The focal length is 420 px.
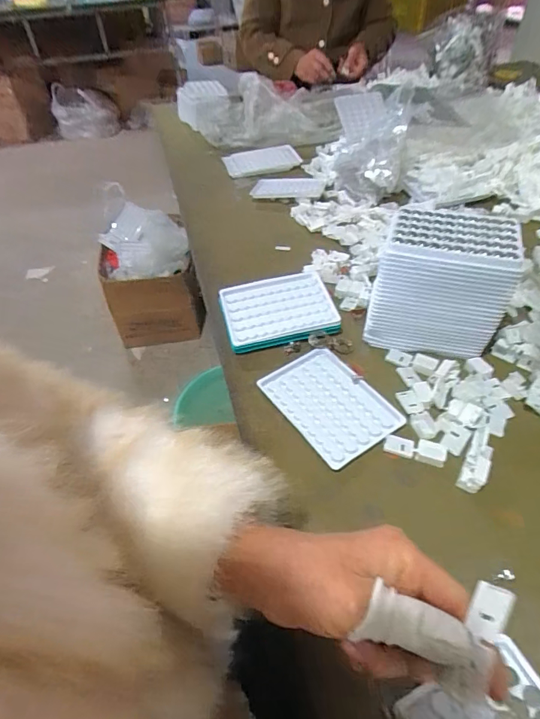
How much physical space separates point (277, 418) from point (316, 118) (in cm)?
82.7

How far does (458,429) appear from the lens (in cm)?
40.3

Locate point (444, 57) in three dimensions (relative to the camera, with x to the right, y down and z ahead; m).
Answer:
(0.484, -0.838, 1.179)

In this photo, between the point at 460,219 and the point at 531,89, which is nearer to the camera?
the point at 460,219

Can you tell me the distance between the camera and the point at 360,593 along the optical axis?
215 mm

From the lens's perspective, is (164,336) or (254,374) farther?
(164,336)

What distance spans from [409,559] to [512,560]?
0.16 meters

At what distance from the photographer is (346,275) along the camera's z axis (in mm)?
581

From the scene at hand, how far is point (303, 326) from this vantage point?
0.50 meters

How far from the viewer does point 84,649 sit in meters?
0.18

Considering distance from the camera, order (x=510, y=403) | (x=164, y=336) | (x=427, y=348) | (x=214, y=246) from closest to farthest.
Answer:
(x=510, y=403) < (x=427, y=348) < (x=214, y=246) < (x=164, y=336)

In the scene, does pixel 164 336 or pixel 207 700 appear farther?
pixel 164 336

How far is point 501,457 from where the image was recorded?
1.285 feet

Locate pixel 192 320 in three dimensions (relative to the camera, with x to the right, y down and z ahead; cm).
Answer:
(-26.2, -13.0, 143.5)

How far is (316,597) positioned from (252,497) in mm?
68

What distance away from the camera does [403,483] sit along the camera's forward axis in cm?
38.0

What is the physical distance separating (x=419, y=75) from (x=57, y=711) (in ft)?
4.72

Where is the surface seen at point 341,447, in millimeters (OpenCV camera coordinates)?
(68, 84, 403)

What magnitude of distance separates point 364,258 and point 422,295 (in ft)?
0.55

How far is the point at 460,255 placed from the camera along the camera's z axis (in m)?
0.41

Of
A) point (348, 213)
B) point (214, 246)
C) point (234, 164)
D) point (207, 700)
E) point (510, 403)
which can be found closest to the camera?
point (207, 700)

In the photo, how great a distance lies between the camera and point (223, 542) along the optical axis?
0.24 metres

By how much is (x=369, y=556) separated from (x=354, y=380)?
0.808 feet
